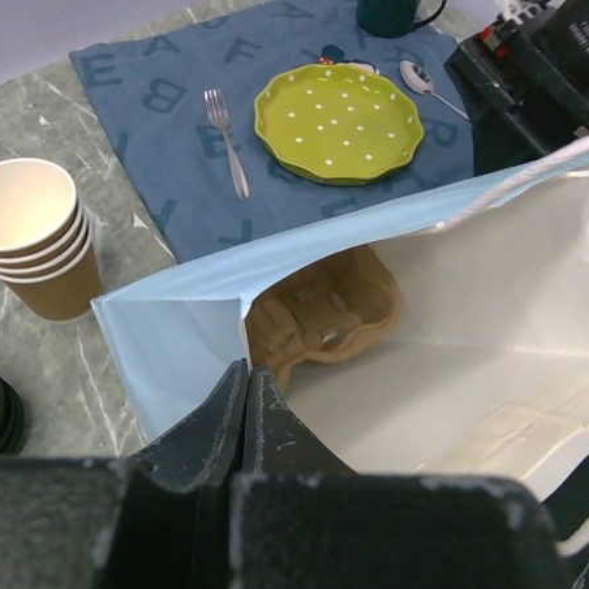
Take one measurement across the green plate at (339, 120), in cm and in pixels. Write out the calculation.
True size ≈ 19.5 cm
Opposite edges: (254, 124), (421, 124)
Size in pixels = 421 - 254 = 167 px
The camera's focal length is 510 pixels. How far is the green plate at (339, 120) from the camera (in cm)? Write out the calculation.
Depth = focal length · true size / size in pixels = 510 · 19.5 / 167 = 59.6 cm
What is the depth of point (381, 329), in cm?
34.0
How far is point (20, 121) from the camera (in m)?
0.59
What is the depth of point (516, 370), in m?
0.29
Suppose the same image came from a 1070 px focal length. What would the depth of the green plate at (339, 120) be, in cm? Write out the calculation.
Depth = focal length · true size / size in pixels = 1070 · 19.5 / 167 = 124.9 cm
